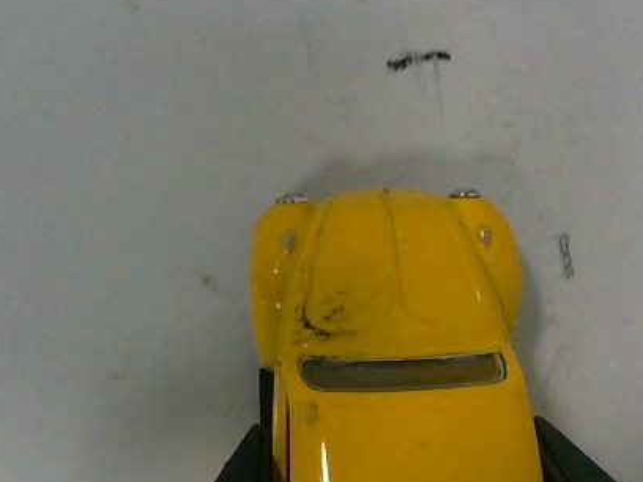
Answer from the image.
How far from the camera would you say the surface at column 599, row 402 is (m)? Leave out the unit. 0.121
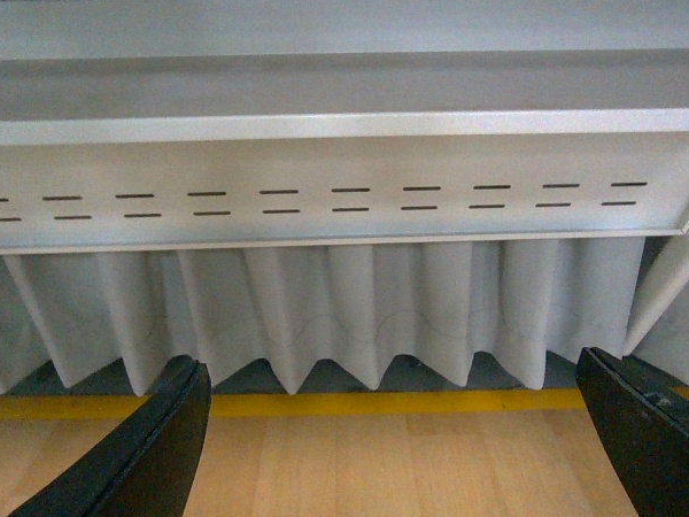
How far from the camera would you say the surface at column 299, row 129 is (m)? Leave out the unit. 0.421
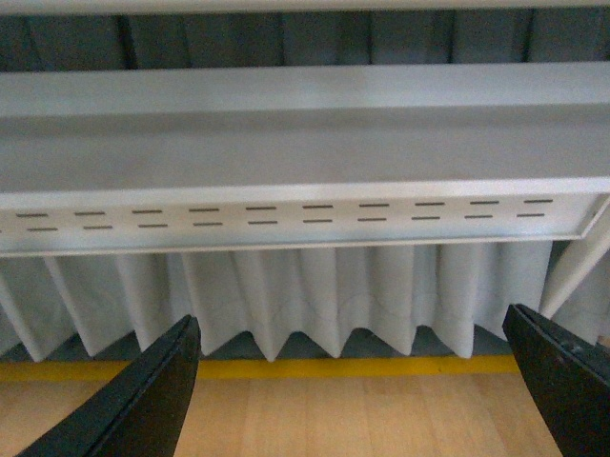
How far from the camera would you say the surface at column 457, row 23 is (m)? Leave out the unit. 0.545
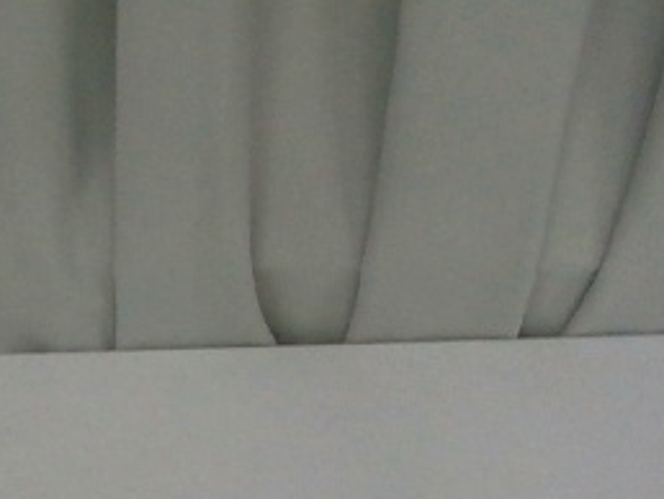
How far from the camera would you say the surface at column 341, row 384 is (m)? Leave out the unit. 0.557
